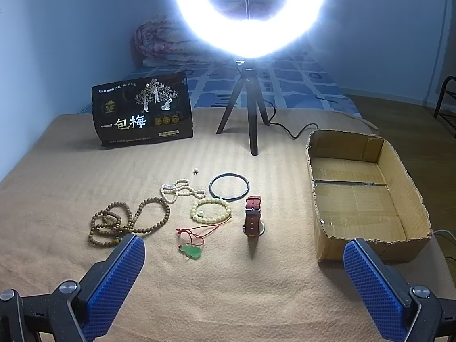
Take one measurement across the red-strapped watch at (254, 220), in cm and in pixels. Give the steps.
Physical span ≈ 5.8 cm
Opposite edges: (254, 195), (254, 236)
Span in pixels = 236 - 195 = 41 px
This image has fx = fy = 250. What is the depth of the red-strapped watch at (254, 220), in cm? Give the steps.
Depth = focal length * physical span / span in pixels = 250 * 5.8 / 41 = 35.4 cm
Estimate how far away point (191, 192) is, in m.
0.425
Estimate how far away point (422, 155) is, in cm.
110.2
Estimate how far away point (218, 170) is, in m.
0.476
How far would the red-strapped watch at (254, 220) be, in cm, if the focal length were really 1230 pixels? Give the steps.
Depth = focal length * physical span / span in pixels = 1230 * 5.8 / 41 = 174.0 cm
